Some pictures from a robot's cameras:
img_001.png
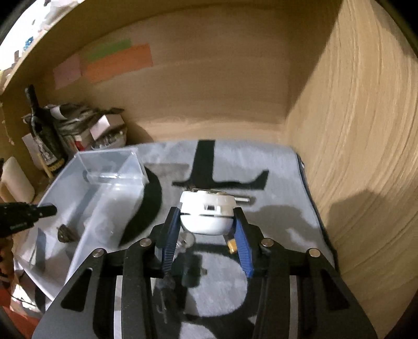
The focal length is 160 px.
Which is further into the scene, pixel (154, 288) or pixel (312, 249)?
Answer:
pixel (154, 288)
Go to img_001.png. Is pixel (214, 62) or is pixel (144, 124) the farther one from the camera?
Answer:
pixel (144, 124)
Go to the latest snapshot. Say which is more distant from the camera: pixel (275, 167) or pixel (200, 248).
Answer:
pixel (275, 167)
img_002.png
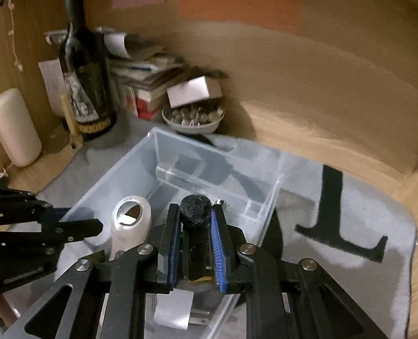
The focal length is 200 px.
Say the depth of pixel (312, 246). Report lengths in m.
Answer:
0.217 m
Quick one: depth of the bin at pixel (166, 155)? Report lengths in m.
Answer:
0.254 m
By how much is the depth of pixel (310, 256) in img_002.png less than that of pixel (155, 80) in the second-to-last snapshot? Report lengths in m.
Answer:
0.117 m
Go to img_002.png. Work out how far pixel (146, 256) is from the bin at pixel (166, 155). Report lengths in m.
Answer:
0.191 m
